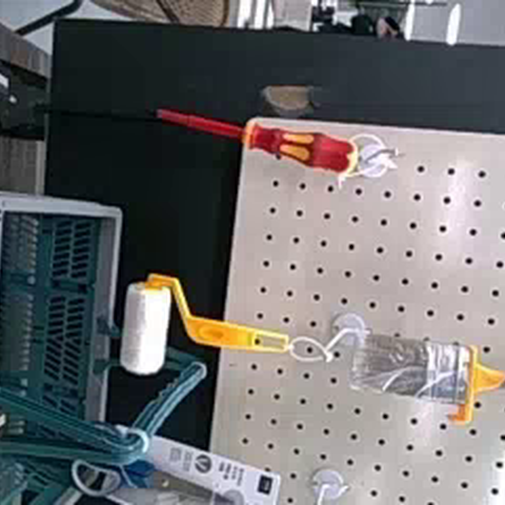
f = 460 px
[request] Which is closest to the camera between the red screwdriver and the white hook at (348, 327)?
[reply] The closer one is the red screwdriver.
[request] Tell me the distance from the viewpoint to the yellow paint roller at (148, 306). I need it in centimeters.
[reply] I'd say 42.4 centimetres.
